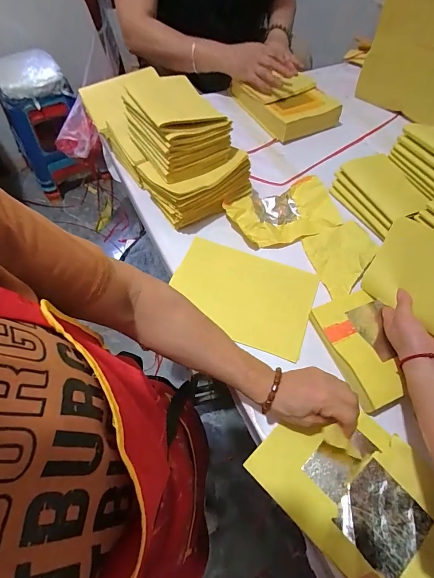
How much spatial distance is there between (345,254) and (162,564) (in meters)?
0.501

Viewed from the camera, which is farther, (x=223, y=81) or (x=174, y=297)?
(x=223, y=81)

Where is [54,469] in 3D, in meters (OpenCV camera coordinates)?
(-0.079, 0.089, 0.169)

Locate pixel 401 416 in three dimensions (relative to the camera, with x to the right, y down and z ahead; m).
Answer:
(0.253, 0.175, 0.429)

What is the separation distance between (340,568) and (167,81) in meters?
0.781

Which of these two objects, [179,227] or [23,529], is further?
[179,227]

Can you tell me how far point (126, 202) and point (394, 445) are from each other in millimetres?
1795

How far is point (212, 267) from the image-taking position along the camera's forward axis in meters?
0.579

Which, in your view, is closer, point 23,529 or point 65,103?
point 23,529

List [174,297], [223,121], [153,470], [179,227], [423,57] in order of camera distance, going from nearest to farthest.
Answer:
1. [153,470]
2. [174,297]
3. [223,121]
4. [179,227]
5. [423,57]

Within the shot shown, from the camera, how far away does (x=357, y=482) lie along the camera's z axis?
15.06 inches

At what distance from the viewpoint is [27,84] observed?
1513mm

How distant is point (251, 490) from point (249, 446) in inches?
5.64

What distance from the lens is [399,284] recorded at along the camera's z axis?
1.539 feet

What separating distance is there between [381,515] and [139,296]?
0.374m

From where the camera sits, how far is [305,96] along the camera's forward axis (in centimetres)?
80.3

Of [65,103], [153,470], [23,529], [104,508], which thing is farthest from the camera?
[65,103]

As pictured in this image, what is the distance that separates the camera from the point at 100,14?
1.078 metres

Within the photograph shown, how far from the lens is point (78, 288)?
28.1cm

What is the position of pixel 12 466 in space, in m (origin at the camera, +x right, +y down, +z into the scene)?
(-0.090, 0.079, 0.155)

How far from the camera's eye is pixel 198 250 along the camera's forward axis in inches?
23.01

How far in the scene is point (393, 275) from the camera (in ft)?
1.603

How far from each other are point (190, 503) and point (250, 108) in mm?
820
